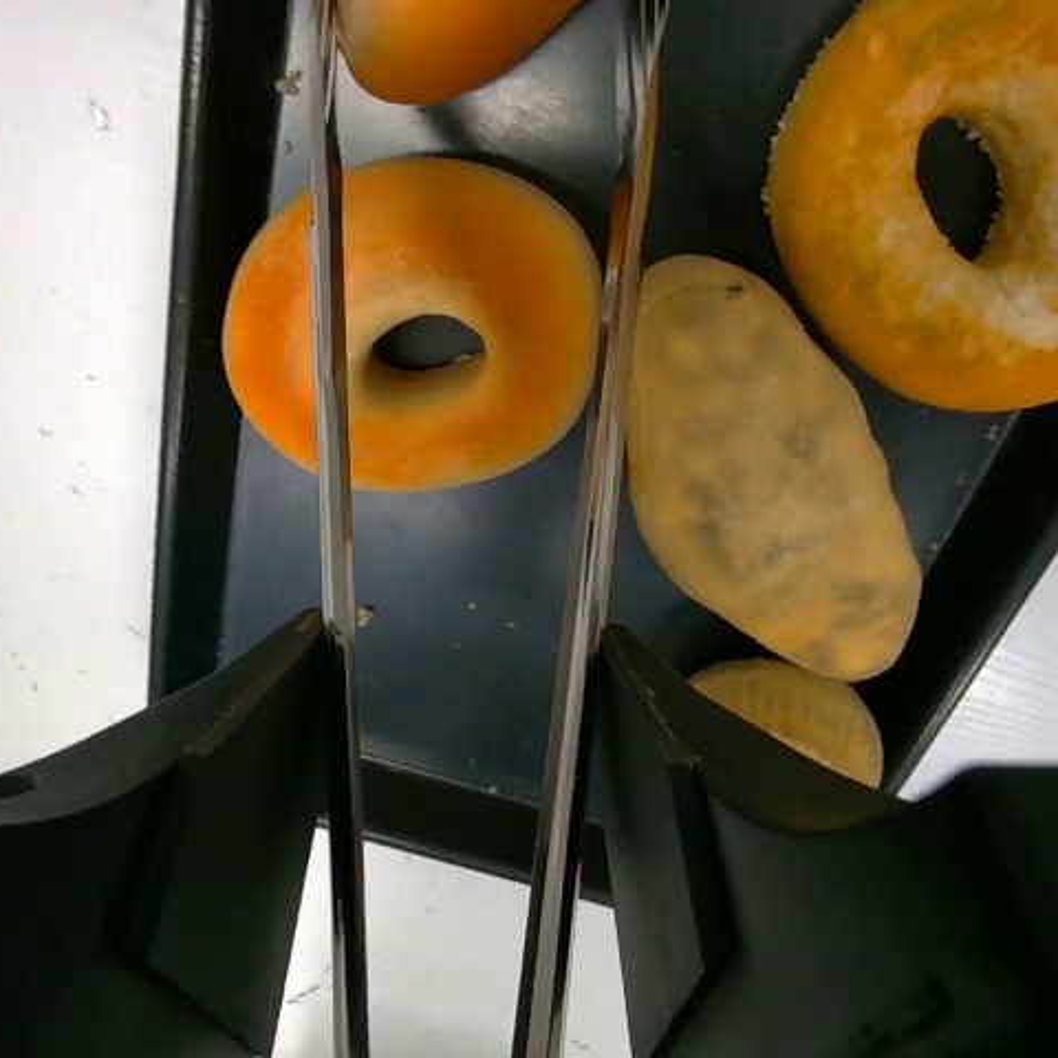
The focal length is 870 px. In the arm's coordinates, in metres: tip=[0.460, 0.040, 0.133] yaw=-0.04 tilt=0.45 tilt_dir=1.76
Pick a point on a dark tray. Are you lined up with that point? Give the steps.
Dark tray: pixel (459, 567)
Where the gripper would land: (509, 469)
Gap right in the image ≈ -0.019 m
Gap up in the image ≈ -0.048 m
Image right, in the arm's axes = (cos(yaw), sin(yaw)) = (cos(-0.04), sin(-0.04)) = (0.999, -0.040)
Image up, in the arm's axes = (-sin(yaw), cos(yaw)) = (0.040, 0.999)
Move = gap right * image right + gap up * image up = -0.019 * (0.999, -0.040) + (-0.048) * (0.040, 0.999) = (-0.021, -0.047) m
Goal = tip + move = (0.460, 0.040) + (-0.021, -0.047) = (0.439, -0.007) m
Length of the move = sqrt((-0.021)^2 + (-0.047)^2) = 0.051 m
Lined up (within 0.02 m)? 0.051 >= 0.02, so no
